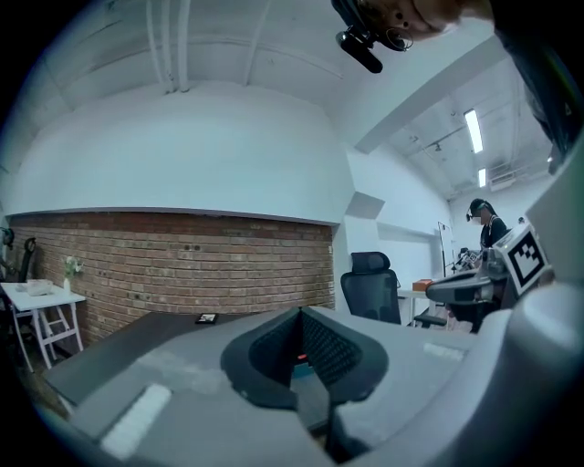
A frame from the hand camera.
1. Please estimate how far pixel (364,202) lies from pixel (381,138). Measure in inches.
24.8
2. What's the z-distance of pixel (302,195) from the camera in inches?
39.5
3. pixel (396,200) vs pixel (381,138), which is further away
pixel (396,200)
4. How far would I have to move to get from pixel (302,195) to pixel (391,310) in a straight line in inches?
43.1
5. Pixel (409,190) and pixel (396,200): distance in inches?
25.8
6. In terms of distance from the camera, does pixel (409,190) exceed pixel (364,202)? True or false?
True.
